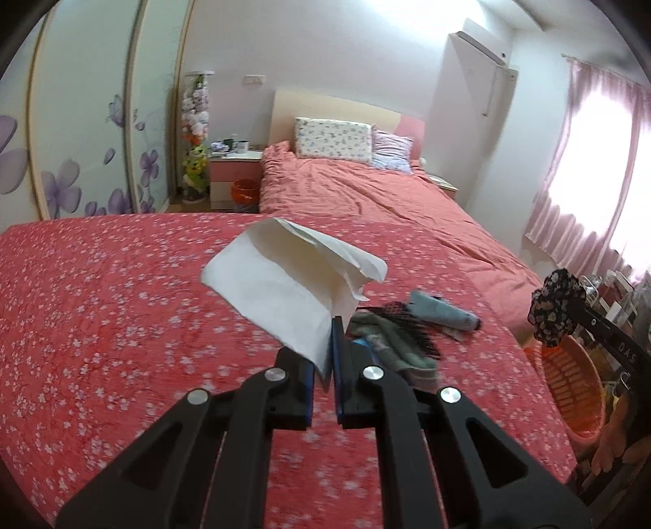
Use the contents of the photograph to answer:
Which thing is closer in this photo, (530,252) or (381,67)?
(381,67)

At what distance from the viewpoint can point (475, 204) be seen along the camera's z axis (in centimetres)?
272.1

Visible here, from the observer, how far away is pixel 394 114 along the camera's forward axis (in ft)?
6.418

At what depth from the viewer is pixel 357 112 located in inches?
73.85

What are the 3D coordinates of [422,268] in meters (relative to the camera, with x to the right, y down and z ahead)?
(0.165, 0.004, 0.401)

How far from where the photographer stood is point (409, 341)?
0.726 ft

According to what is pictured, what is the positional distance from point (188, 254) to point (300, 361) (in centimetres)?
30.2

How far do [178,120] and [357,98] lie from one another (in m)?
1.569

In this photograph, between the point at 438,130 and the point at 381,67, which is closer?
the point at 381,67

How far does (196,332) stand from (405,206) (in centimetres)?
140.7

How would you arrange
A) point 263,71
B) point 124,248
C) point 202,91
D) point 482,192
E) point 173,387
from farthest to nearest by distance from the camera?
point 482,192, point 263,71, point 202,91, point 124,248, point 173,387

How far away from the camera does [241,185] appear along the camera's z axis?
5.852 ft

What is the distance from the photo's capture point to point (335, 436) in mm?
173

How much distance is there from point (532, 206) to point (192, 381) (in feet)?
9.686

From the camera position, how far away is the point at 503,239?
2.352m

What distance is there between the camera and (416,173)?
2070 mm

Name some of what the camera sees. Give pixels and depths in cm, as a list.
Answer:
- white tissue (281, 285): 10.2 cm

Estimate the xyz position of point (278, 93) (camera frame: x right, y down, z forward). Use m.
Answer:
(-0.380, -1.414, 1.668)
